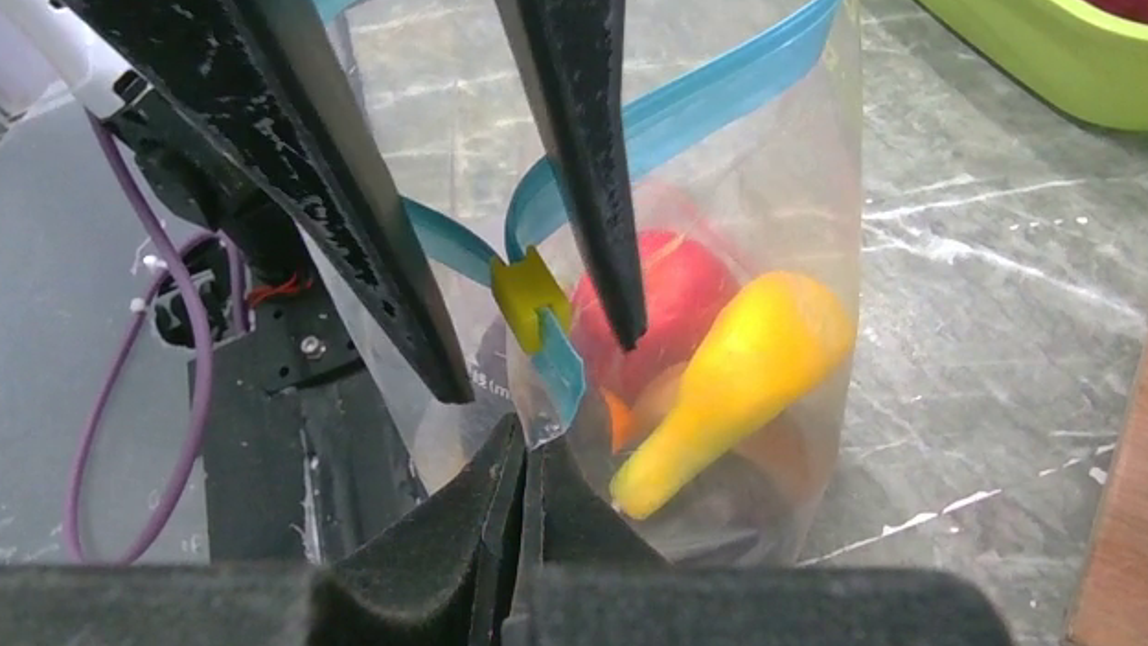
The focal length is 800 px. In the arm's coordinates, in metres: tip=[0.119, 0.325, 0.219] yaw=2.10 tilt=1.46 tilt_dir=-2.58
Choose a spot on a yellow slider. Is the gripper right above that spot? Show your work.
Yellow slider: pixel (527, 297)
Going straight down, the gripper lands at: (529, 433)
Offset right in the picture ≈ 0.006 m
Offset up in the picture ≈ 0.013 m
Picture right, in the arm's axes = (cos(yaw), sin(yaw)) = (cos(2.10), sin(2.10)) = (-0.505, 0.863)
Picture up, in the arm's axes = (-sin(yaw), cos(yaw)) = (-0.863, -0.505)
Move = offset right * picture right + offset up * picture up = 0.006 * (-0.505, 0.863) + 0.013 * (-0.863, -0.505) = (-0.014, -0.001) m
Target = tip + move = (0.119, 0.325) + (-0.014, -0.001) = (0.105, 0.324) m
Distance to move = sqrt((-0.014)^2 + (-0.001)^2) = 0.014 m
Lined up (within 0.02 m)? 0.014 < 0.02, so yes
